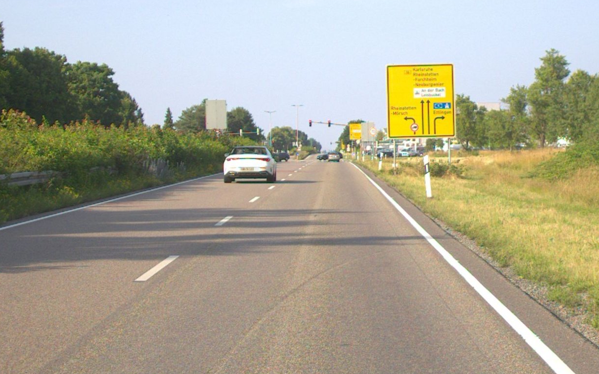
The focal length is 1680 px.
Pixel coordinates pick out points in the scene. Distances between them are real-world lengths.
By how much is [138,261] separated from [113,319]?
6.73m

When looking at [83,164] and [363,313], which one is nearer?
[363,313]

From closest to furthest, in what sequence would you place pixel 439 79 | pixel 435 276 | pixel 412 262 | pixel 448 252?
1. pixel 435 276
2. pixel 412 262
3. pixel 448 252
4. pixel 439 79

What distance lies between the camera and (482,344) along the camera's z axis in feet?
40.9

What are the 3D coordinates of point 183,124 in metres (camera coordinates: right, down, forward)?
(-5.02, -2.66, 72.45)

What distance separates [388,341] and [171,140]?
51505 mm

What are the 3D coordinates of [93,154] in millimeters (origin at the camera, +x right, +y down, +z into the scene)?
(-5404, -855, 44170)

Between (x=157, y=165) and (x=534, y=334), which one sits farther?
(x=157, y=165)

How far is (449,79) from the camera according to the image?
7360cm

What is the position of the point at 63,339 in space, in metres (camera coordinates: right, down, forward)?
(-1.79, 1.14, 12.80)

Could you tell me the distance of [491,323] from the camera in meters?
14.0

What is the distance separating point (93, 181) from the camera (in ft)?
146

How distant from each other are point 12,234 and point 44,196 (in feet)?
31.2

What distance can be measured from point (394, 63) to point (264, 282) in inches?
2215

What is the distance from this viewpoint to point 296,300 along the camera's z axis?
15.8 metres

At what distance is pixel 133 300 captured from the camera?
51.9 feet

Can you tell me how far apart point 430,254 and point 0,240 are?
6.72 meters

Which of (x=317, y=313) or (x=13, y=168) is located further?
(x=13, y=168)

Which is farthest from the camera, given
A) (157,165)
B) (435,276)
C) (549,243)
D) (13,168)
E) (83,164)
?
(157,165)

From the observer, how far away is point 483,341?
12762mm

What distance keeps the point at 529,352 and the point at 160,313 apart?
399 cm

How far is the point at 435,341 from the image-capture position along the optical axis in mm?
12740

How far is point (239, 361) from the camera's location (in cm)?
1150
